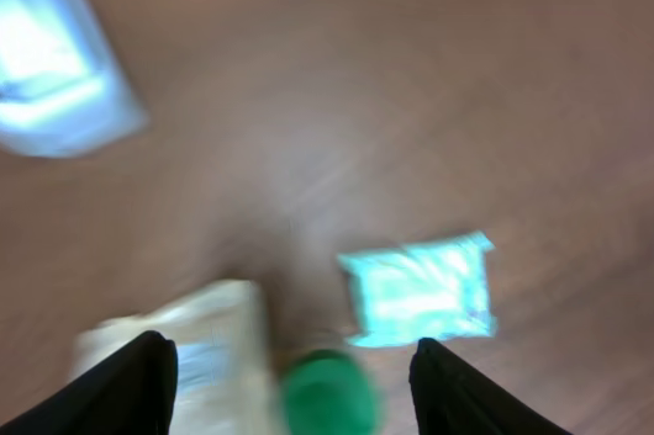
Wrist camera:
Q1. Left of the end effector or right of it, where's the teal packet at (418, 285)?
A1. right

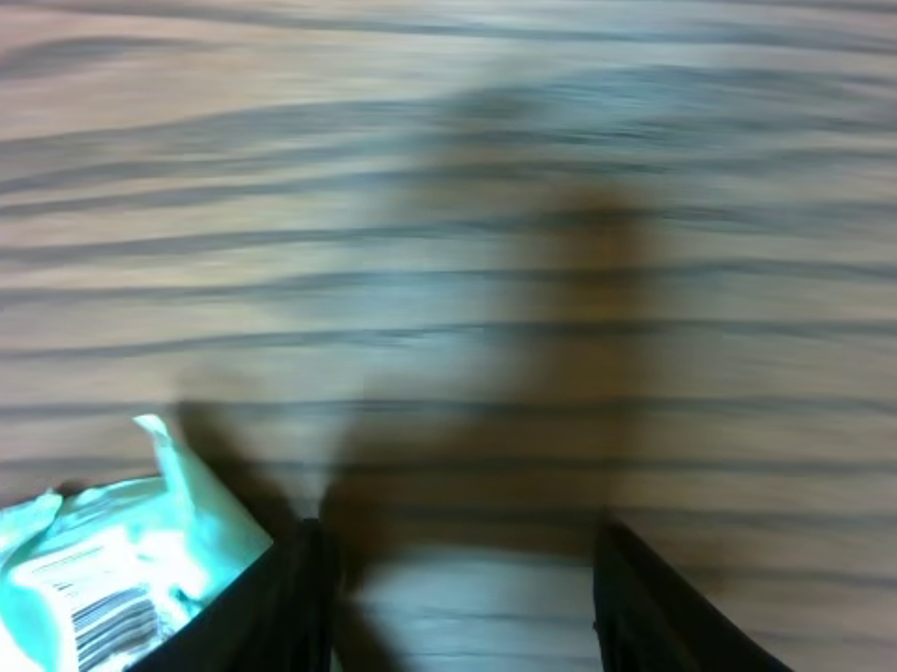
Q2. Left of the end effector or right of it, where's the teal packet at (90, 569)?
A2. left

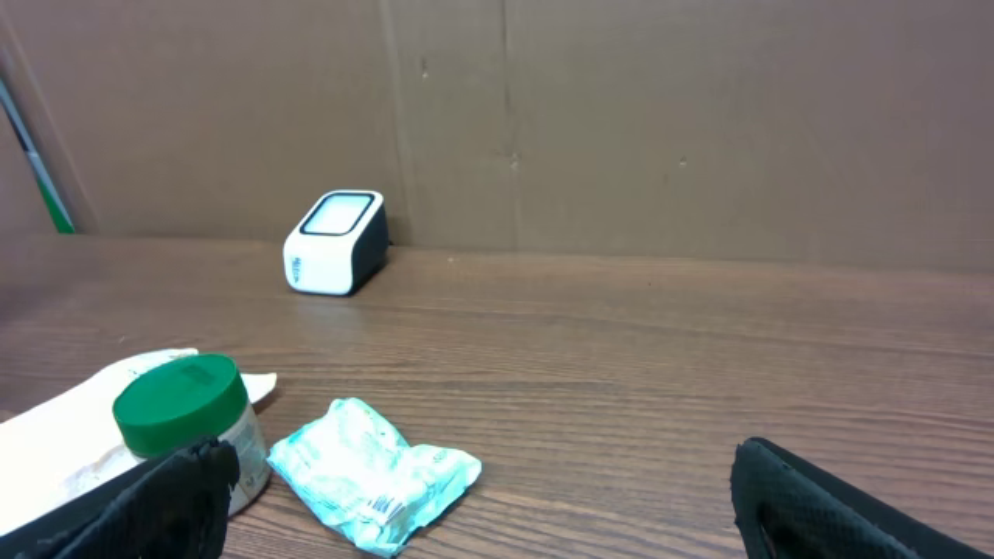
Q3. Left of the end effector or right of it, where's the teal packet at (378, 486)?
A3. left

